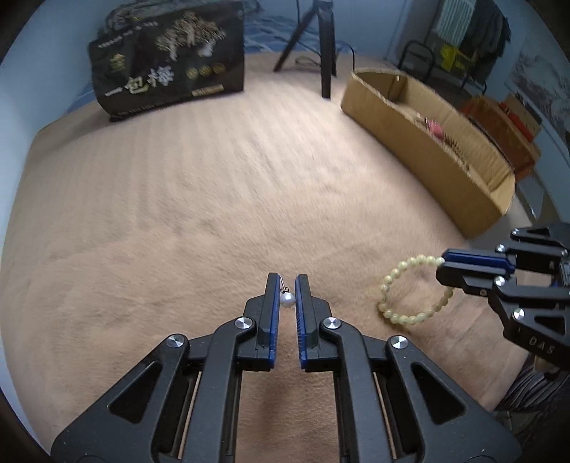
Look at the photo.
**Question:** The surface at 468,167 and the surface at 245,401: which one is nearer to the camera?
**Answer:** surface at 245,401

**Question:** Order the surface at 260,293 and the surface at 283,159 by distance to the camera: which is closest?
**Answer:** surface at 260,293

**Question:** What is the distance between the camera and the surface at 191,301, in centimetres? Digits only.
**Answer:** 14.1

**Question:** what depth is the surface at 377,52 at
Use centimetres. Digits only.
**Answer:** 145.1

